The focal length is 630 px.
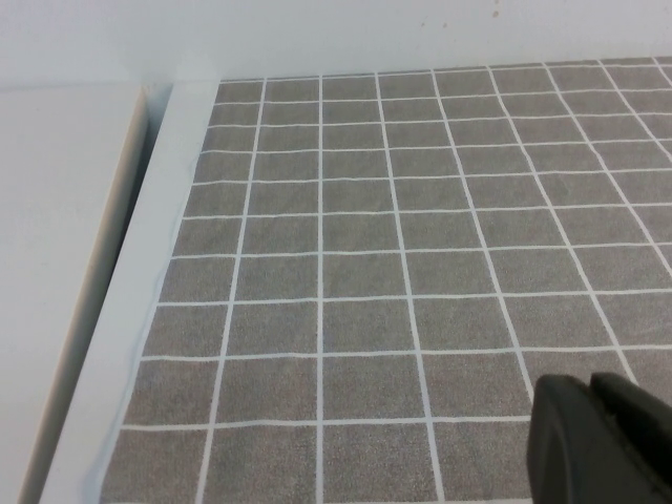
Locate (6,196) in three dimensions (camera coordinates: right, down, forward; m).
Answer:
(-0.233, -0.041, 0.448)

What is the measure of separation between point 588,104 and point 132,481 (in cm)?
44.4

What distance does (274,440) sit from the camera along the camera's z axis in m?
0.287

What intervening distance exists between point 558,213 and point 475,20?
23.1 cm

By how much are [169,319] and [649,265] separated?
27.6cm

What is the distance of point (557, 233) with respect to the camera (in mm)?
394

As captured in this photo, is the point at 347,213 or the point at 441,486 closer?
the point at 441,486

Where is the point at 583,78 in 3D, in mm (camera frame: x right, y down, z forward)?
(216, -155, 558)

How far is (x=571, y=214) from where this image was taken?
40.9 centimetres

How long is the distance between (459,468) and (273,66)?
0.419 metres

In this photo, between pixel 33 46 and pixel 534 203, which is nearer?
pixel 534 203

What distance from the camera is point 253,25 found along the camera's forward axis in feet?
1.806

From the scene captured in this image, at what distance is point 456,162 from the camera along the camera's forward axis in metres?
0.463

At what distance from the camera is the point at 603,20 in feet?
1.833

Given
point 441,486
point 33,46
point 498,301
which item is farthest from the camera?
point 33,46

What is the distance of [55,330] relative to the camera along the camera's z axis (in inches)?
13.64

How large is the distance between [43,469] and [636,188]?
0.390 meters

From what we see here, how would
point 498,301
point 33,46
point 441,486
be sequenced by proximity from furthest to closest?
point 33,46 > point 498,301 > point 441,486

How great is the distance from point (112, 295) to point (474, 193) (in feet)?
0.793

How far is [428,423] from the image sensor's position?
0.953 feet

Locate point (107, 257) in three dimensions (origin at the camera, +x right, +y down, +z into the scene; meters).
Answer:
(-0.149, 0.002, 0.410)

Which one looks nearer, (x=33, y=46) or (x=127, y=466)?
(x=127, y=466)

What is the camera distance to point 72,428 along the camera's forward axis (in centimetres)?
29.7
